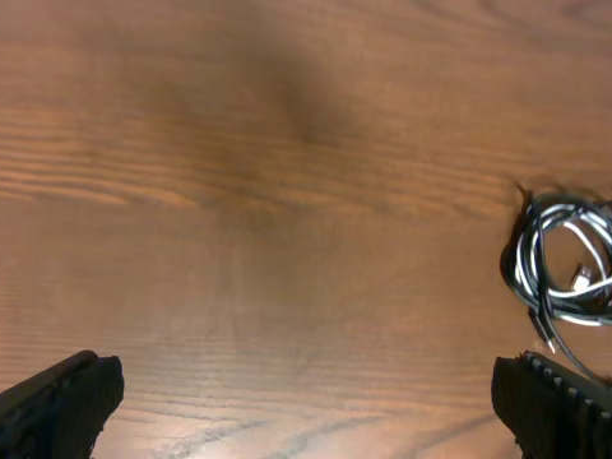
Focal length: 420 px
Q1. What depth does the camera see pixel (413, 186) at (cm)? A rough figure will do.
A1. 40

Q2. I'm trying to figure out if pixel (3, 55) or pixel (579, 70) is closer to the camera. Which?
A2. pixel (3, 55)

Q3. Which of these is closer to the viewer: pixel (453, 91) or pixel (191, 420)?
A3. pixel (191, 420)

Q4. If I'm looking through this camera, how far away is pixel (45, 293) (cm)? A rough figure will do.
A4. 34

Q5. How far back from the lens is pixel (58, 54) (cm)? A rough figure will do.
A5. 38

